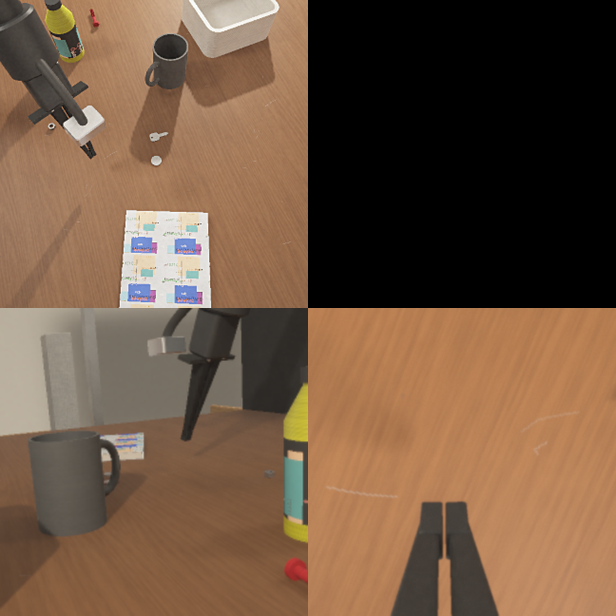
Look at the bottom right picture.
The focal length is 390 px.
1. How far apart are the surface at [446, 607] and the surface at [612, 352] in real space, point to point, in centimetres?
About 13.2 centimetres.
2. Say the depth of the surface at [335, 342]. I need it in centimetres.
About 16.1 centimetres.
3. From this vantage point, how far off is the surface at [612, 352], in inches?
About 6.7 inches.
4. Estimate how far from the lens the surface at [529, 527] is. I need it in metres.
About 0.172 metres.
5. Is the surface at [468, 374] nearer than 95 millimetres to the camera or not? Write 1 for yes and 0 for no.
0
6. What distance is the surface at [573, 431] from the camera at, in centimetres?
About 17.1 centimetres.
